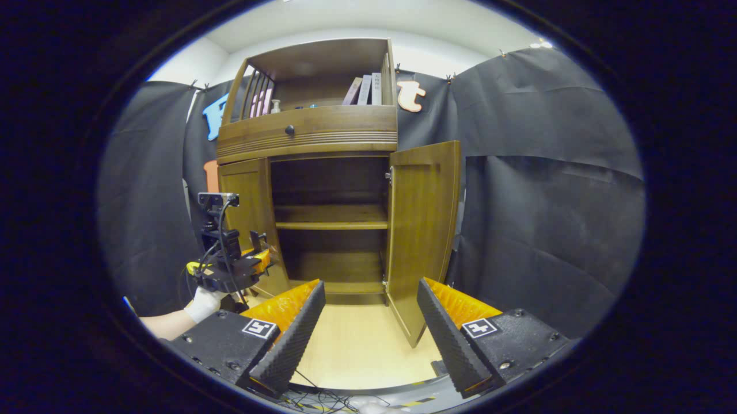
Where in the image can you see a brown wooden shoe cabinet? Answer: column 308, row 135
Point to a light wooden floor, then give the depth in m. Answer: column 357, row 339, 0.449 m
